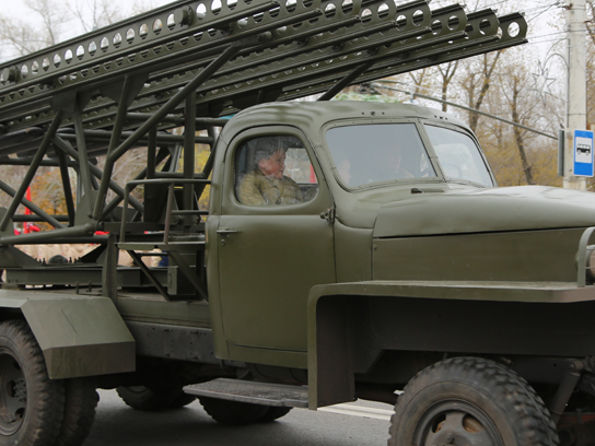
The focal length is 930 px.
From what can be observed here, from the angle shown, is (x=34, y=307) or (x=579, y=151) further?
(x=579, y=151)

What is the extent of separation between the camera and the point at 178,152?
26.9 feet

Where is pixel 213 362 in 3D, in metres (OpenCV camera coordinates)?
(-0.55, 0.91, 6.09)

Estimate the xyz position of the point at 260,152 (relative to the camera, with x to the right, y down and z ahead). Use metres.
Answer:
(-0.22, -0.43, 5.67)

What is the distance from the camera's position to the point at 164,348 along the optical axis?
639cm

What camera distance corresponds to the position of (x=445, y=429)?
14.3ft

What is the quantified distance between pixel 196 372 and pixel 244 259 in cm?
147

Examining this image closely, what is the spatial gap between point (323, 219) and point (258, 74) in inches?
80.5

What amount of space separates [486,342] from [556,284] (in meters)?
0.61

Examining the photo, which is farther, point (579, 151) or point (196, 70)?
point (579, 151)

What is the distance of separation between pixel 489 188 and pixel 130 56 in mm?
2485

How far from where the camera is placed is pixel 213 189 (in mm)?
5828

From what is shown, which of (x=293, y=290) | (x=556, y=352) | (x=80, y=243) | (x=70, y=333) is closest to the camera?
(x=556, y=352)

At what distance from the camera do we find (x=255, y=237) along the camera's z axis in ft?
18.0

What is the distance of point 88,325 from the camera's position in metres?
6.43

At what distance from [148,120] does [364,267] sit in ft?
7.63

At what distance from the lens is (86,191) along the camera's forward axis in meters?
7.20

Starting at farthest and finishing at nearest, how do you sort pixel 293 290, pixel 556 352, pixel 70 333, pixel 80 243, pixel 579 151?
1. pixel 579 151
2. pixel 80 243
3. pixel 70 333
4. pixel 293 290
5. pixel 556 352

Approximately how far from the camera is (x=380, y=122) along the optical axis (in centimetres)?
561

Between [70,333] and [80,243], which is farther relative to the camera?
[80,243]

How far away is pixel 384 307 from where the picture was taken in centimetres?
493

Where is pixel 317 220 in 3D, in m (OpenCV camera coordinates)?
(0.11, -0.01, 5.20)

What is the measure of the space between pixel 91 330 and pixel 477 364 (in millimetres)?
3062
